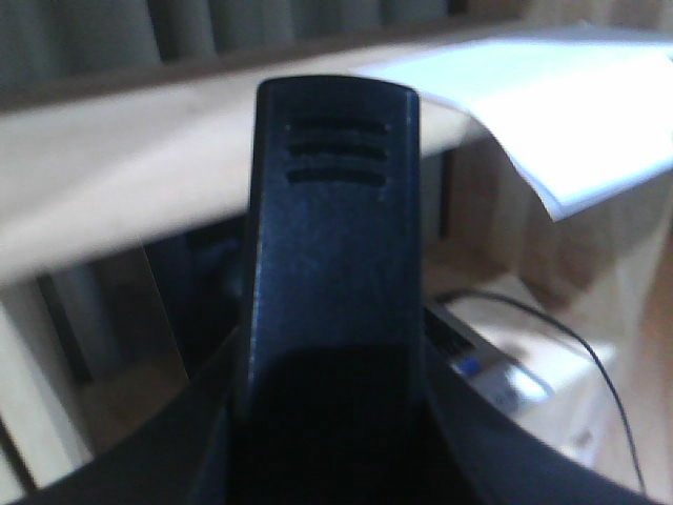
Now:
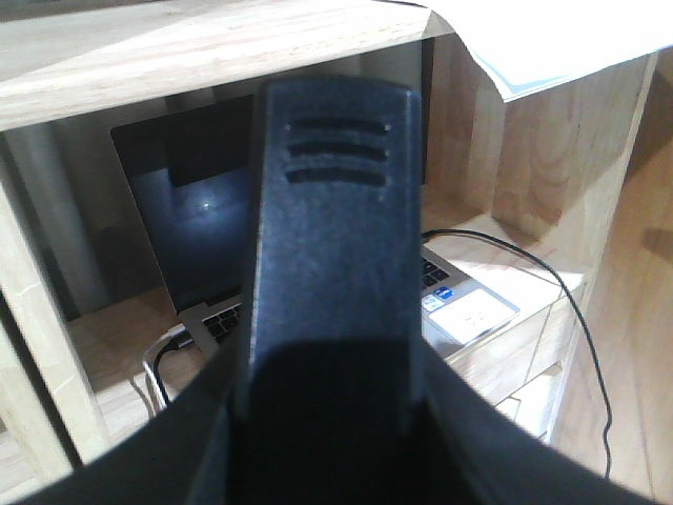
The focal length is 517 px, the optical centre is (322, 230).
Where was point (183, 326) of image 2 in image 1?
hidden
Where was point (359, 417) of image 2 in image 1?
on the gripper
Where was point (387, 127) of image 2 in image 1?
moved
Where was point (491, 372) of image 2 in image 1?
hidden
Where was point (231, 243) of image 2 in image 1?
hidden
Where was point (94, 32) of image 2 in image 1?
[115, 136]
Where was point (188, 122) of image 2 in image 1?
hidden
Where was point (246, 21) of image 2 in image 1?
hidden
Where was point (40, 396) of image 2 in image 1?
out of view
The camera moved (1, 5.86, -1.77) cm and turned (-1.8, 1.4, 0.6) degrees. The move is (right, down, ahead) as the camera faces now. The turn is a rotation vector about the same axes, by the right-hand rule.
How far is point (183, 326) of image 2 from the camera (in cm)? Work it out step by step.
In image 1: hidden, so can't triangulate
Depth by eye ≈ 57.2 cm
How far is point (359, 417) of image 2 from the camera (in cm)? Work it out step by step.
In image 1: it moves with the camera, so can't triangulate
Depth by eye ≈ 8.1 cm
